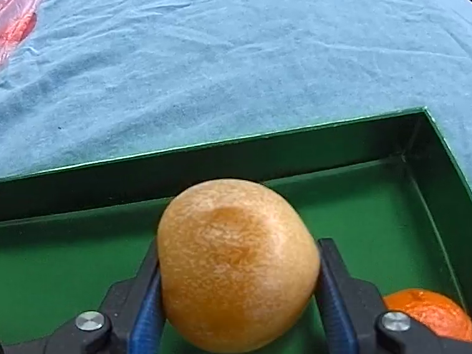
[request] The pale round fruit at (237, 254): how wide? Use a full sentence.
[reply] The breadth of the pale round fruit at (237, 254) is about 4.2 centimeters.
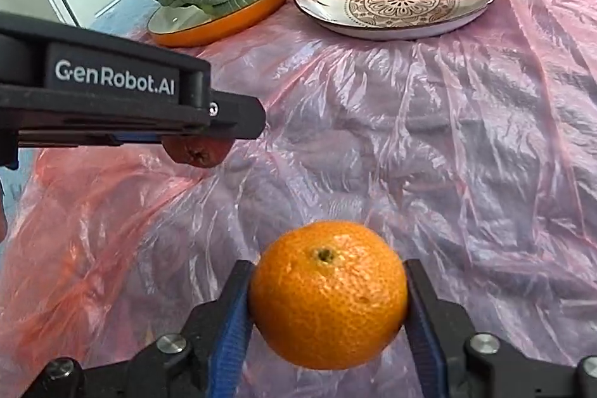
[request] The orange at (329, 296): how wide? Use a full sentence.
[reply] The breadth of the orange at (329, 296) is about 4.3 centimeters.
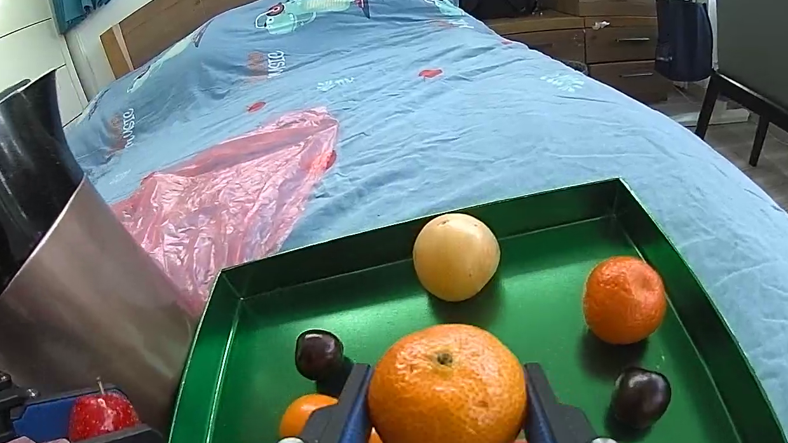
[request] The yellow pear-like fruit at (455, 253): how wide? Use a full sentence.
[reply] The breadth of the yellow pear-like fruit at (455, 253) is about 4.9 centimeters.
